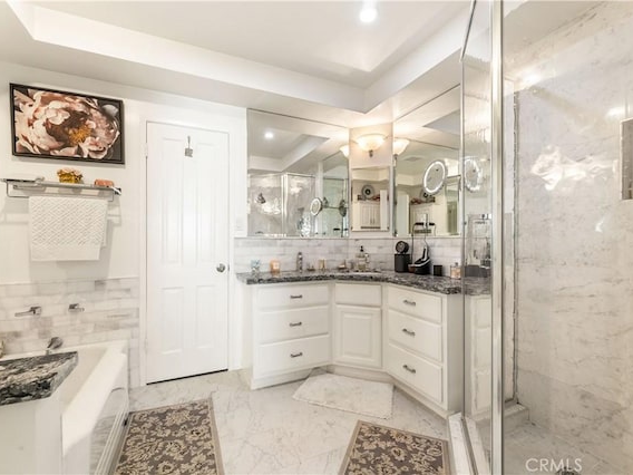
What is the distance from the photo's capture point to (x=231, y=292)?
269 centimetres

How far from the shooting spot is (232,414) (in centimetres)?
200

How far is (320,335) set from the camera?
2.54m

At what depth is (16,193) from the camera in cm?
195

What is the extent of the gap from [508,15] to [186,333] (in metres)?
3.17

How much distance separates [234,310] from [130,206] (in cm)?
123

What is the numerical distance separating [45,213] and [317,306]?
202cm

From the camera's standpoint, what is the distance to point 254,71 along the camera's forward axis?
2405 mm

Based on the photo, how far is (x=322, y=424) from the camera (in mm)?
1916

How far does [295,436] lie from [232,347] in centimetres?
113

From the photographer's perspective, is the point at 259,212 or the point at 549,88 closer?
the point at 549,88

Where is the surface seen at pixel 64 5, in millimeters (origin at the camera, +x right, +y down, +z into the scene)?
(-1548, -1422, 1773)

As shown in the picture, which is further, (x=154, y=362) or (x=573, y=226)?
(x=154, y=362)

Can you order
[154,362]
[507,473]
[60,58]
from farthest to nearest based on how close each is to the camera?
[154,362] → [60,58] → [507,473]

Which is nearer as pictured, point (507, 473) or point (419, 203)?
point (507, 473)

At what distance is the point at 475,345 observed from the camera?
177 centimetres

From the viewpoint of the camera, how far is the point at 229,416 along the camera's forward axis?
1.97 metres

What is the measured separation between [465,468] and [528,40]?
246 centimetres

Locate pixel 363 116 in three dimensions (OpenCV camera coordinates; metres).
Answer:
(0.46, -1.19, 2.93)

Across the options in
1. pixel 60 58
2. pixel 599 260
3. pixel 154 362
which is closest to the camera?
pixel 599 260

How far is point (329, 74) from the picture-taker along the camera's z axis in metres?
2.60

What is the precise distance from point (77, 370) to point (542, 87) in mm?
3447

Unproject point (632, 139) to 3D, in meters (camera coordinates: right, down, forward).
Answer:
(1.57, -0.49, 1.52)
